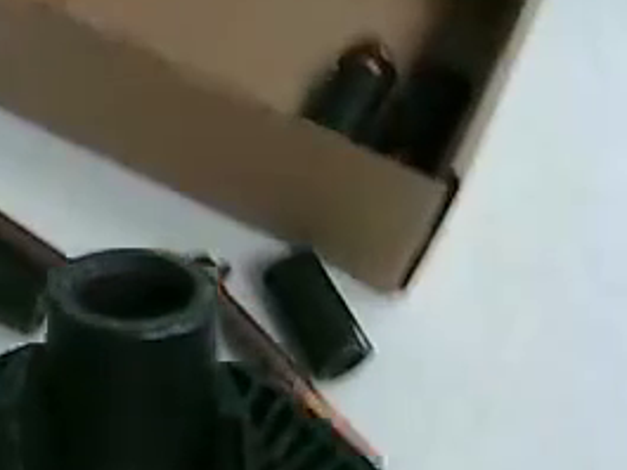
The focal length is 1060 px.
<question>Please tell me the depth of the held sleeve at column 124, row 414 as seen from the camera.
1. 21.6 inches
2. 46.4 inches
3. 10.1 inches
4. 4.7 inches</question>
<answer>4</answer>
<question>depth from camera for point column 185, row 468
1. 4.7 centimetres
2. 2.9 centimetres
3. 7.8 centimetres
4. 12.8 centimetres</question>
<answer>4</answer>
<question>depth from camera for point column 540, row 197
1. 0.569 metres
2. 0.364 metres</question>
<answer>2</answer>
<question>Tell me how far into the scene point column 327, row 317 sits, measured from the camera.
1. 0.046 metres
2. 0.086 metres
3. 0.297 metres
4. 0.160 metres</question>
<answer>3</answer>
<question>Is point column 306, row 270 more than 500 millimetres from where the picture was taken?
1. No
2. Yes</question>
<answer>1</answer>
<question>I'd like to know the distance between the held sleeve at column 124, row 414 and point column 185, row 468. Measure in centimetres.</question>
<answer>1.3 centimetres</answer>
